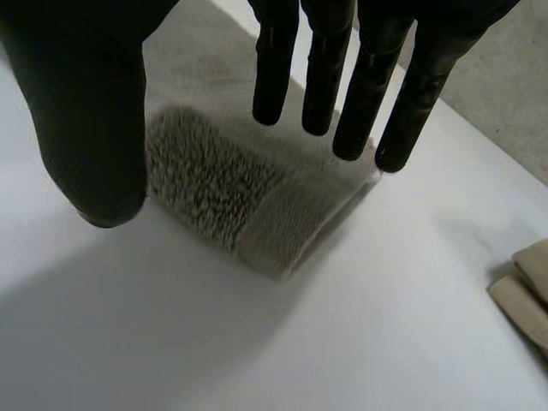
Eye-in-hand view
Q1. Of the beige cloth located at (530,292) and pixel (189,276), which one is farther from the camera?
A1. the beige cloth located at (530,292)

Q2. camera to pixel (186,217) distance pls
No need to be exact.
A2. around 15 centimeters

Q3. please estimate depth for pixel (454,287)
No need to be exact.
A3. around 22 centimeters

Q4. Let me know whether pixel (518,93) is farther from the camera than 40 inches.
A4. no

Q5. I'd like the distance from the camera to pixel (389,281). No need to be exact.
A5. around 19 centimeters

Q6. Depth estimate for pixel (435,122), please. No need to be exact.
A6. around 46 centimeters

